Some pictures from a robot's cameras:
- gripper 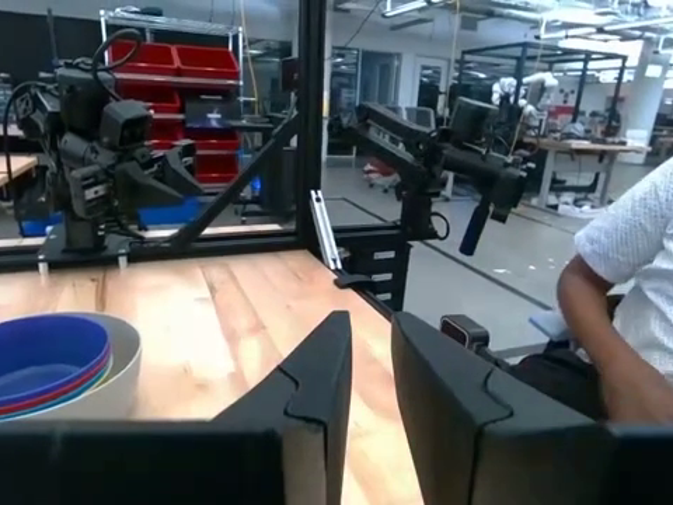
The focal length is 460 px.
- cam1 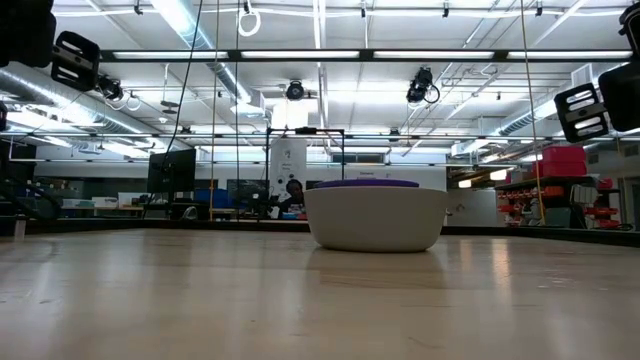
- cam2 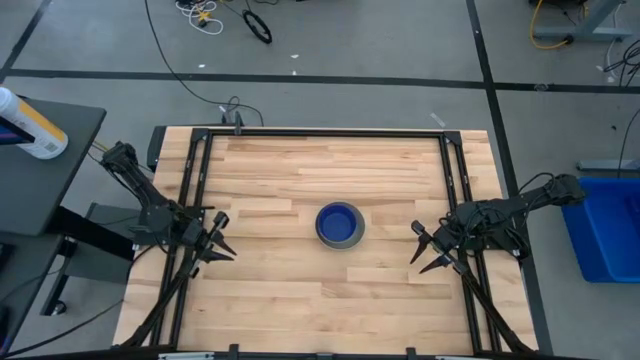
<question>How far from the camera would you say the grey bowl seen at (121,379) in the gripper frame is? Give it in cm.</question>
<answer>30.9</answer>
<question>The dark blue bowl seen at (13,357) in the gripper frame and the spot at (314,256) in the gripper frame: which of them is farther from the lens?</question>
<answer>spot at (314,256) in the gripper frame</answer>
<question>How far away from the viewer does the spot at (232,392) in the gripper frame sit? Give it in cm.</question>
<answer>40.8</answer>
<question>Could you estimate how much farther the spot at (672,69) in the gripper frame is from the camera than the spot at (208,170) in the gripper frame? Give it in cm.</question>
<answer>96.3</answer>
